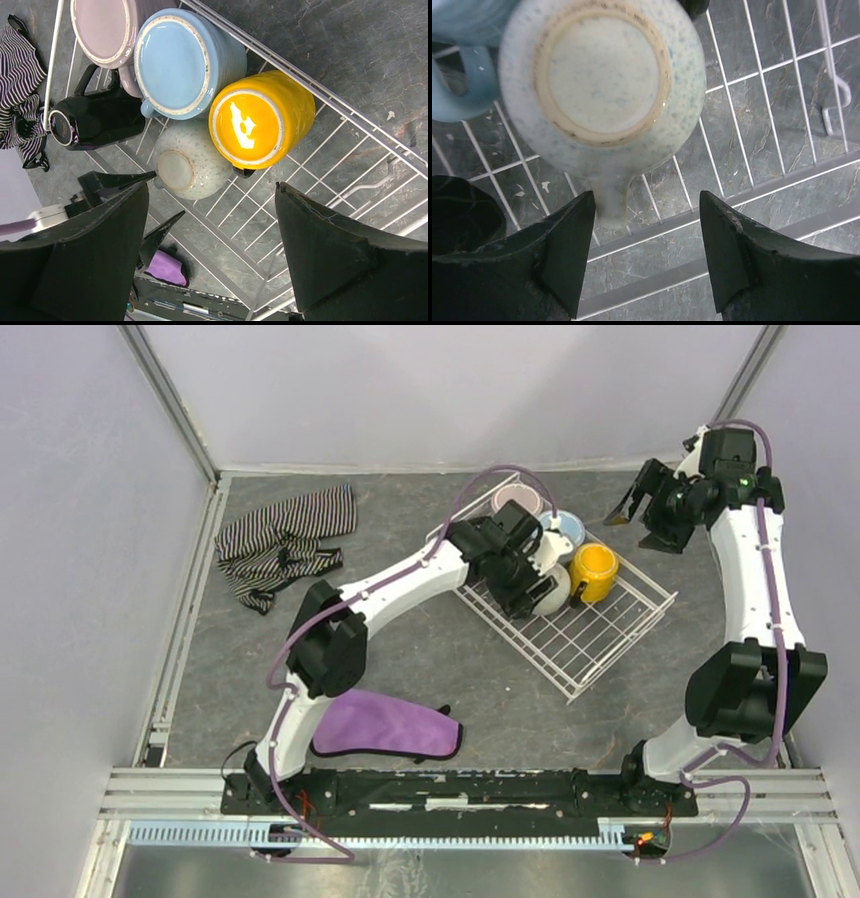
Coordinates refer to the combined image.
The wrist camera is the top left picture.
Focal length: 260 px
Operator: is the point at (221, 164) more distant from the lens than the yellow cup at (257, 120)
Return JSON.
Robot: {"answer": true}
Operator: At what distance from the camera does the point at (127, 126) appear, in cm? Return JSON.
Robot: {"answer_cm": 38.2}
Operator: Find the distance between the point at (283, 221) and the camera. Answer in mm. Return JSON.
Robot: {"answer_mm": 132}
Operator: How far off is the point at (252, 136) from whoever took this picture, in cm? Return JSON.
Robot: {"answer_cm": 23.1}
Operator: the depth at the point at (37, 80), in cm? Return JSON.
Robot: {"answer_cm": 56.1}
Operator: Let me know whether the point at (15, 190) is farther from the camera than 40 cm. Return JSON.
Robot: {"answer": true}
